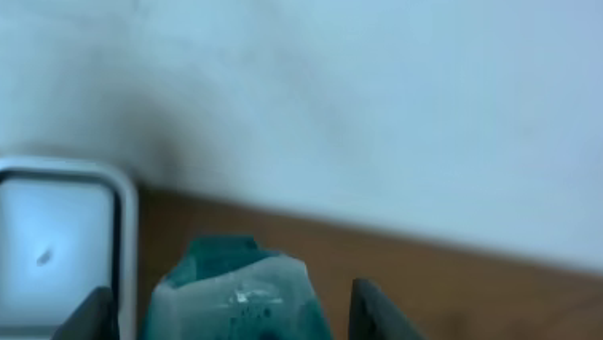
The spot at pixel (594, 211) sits 475 mm from the camera.
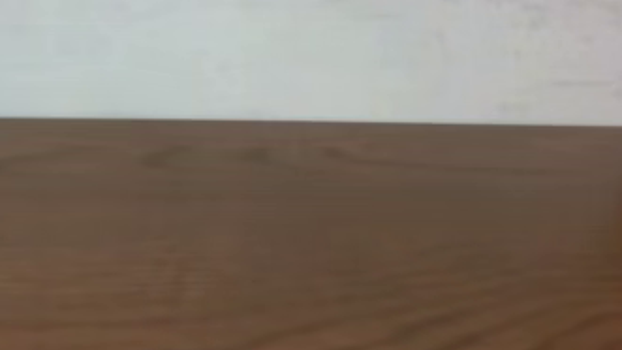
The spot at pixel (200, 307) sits 356 mm from the camera.
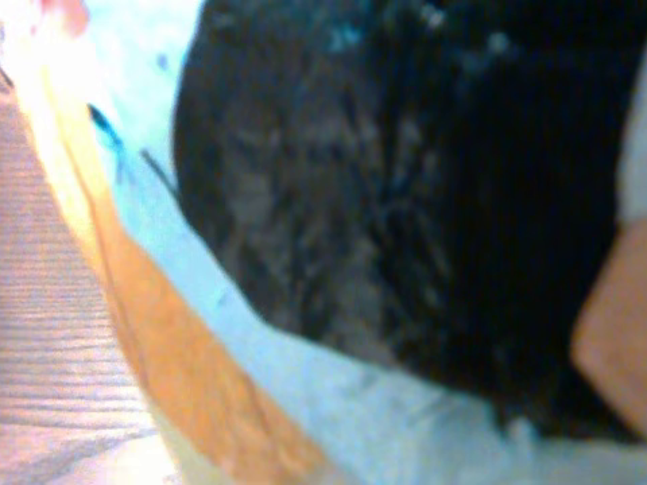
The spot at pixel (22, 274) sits 246 mm from the camera.
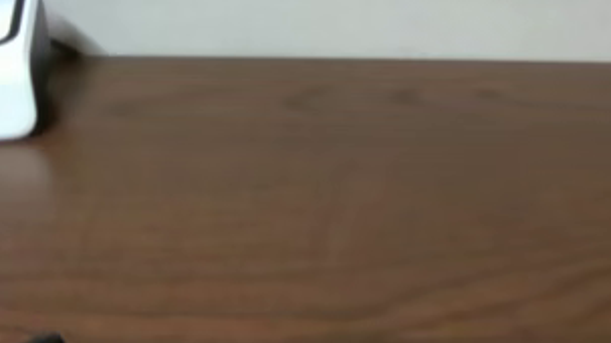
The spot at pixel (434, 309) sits 330 mm from the camera.
